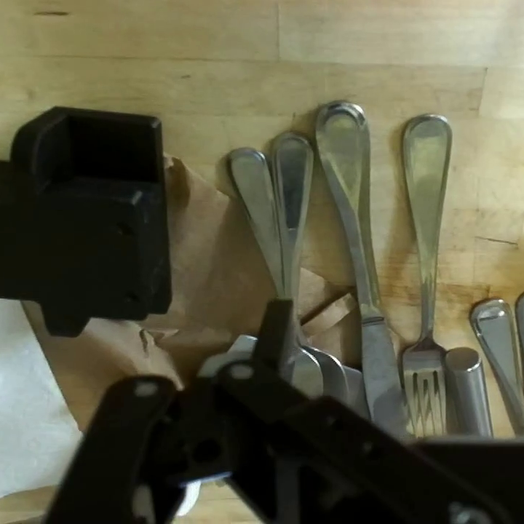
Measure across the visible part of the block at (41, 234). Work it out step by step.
Physical size ~ 8.9 cm
Endpoints: (33, 119), (49, 328)
Size in the image = sqrt((49 - 33)**2 + (328 - 119)**2) = 210 px
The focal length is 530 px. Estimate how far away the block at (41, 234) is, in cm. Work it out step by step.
Depth = focal length * physical size / size in the image = 530 * 8.9 / 210 = 22.5 cm
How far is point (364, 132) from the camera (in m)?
0.242
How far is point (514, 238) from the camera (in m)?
0.283
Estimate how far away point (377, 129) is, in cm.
24.5
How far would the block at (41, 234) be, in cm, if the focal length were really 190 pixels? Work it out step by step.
Depth = focal length * physical size / size in the image = 190 * 8.9 / 210 = 8.1 cm
